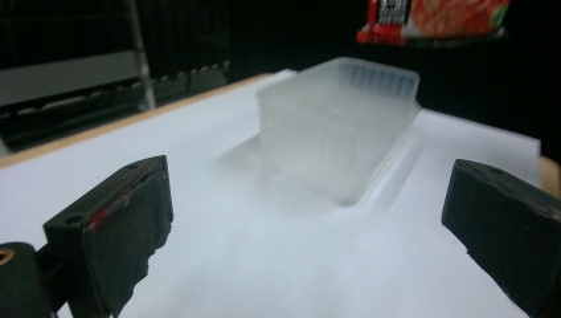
Input: Report the depth value at the container. Measure in cm.
Output: 27.2 cm
Input: From this photo, how wide is the container? Measure in cm.
Output: 15.6 cm
